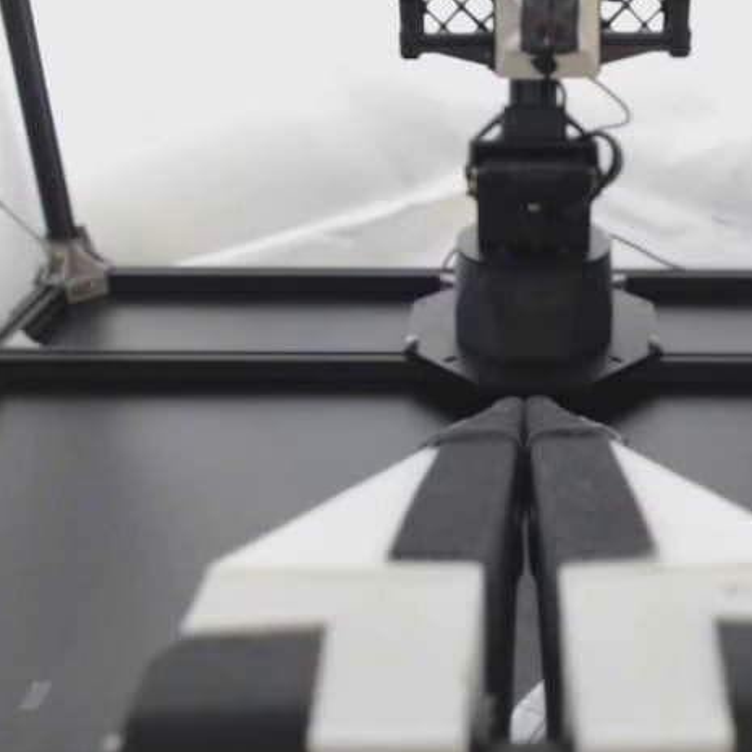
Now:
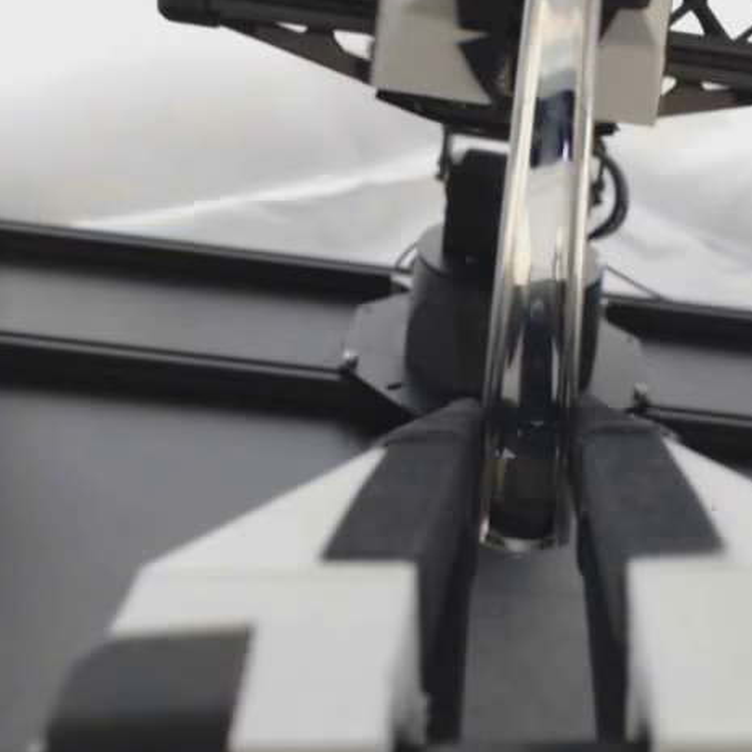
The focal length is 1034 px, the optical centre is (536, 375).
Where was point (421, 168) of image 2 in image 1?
[453, 187]
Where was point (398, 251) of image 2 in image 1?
[443, 255]
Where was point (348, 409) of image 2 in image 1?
[415, 383]
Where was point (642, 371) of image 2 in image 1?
[656, 327]
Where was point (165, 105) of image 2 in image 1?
[237, 158]
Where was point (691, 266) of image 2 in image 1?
[700, 240]
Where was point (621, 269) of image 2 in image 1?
[644, 249]
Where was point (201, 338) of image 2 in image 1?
[290, 342]
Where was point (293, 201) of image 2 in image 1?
[352, 226]
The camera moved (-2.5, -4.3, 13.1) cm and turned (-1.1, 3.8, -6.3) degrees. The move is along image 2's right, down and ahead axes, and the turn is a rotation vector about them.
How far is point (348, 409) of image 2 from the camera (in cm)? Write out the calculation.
Match in image 1: (415, 383)
Lens distortion: small
Corrected for the turn = (415, 383) rotated by (1.1, -3.8, 6.3) degrees = (346, 346)
Parallax in y = 346 − 409 = -63 px
Pixels from centre = 346 − 375 = -29 px
Depth = (focal length × move down − pixels from centre × move ahead) / parallax = (1034 × (-4.3) − (-29) × 13.1) / (-63) = (-4446.2 − (-379.9)) / (-63) = -4066.3 / (-63) = 64.5 cm
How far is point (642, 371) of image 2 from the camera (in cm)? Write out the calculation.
Match in image 1: (656, 327)
Lens distortion: small
Corrected for the turn = (656, 327) rotated by (1.1, -3.8, 6.3) degrees = (593, 317)
Parallax in y = 317 − 371 = -54 px
Pixels from centre = 317 − 375 = -58 px
Depth = (focal length × move down − pixels from centre × move ahead) / parallax = (1034 × (-4.3) − (-58) × 13.1) / (-54) = (-4446.2 − (-759.8)) / (-54) = -3686.4 / (-54) = 68.3 cm
